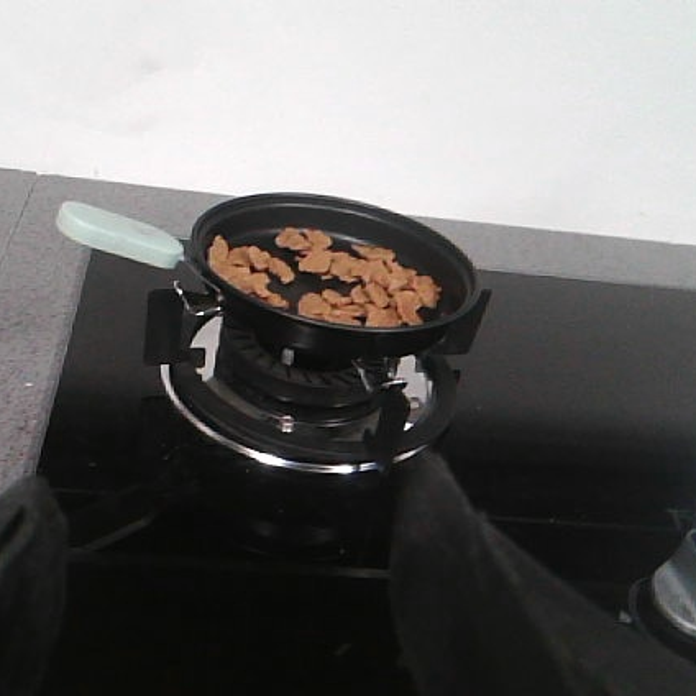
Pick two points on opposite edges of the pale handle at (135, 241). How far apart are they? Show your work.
Physical size ≈ 6.2 cm
Edge pixels: (56, 215), (181, 256)
Size in pixels = sqrt((181 - 56)^2 + (256 - 215)^2) = 132 px
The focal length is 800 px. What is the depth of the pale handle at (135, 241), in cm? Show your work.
Depth = focal length * physical size / size in pixels = 800 * 6.2 / 132 = 37.6 cm
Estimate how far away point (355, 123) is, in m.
0.69
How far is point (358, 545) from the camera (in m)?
0.40
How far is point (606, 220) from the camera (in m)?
0.76
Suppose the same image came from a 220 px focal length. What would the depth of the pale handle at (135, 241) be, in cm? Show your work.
Depth = focal length * physical size / size in pixels = 220 * 6.2 / 132 = 10.3 cm
